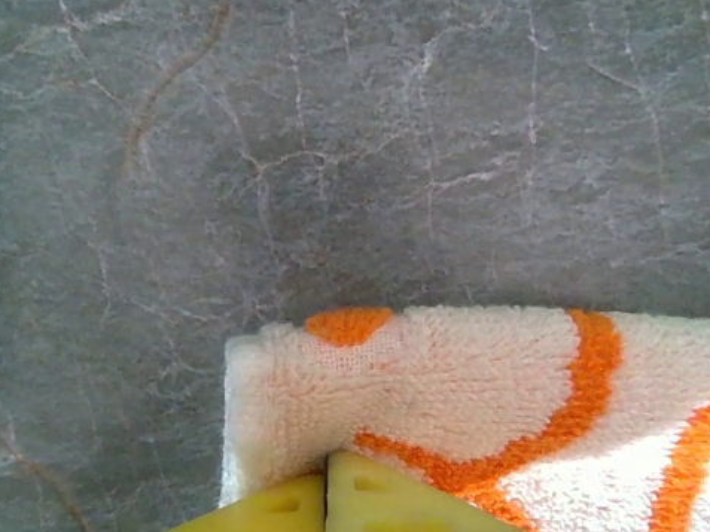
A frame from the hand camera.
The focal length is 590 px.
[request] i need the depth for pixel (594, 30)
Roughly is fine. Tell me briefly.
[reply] The depth at pixel (594, 30) is 91 mm.
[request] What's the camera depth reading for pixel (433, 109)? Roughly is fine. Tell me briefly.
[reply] Pixel (433, 109) lies at roughly 90 mm from the camera.
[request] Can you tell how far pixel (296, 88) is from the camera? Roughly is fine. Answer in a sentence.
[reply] The estimated depth of pixel (296, 88) from the camera is 88 mm.
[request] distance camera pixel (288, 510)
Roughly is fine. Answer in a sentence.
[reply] Seen from the camera, pixel (288, 510) lies at a depth of 73 mm.
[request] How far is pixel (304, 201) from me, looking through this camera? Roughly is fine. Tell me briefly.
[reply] The camera is separated from pixel (304, 201) by 90 mm.
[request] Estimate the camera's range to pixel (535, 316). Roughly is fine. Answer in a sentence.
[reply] In this image, the depth of pixel (535, 316) is roughly 93 mm.
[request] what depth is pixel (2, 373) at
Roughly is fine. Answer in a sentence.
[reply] From where the picture was taken, pixel (2, 373) is about 89 mm away.
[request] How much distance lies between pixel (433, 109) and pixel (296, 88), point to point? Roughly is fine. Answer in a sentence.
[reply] Measured in 3D, the distance from pixel (433, 109) to pixel (296, 88) is 21 mm.
